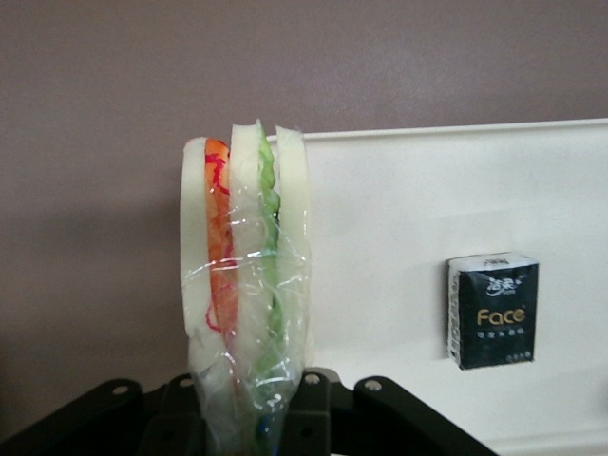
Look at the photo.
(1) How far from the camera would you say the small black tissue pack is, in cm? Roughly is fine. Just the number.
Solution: 24
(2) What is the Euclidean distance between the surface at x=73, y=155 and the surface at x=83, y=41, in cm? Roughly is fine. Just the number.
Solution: 7
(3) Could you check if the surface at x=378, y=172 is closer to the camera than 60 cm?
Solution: Yep.
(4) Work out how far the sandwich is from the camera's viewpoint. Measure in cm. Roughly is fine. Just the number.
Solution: 12
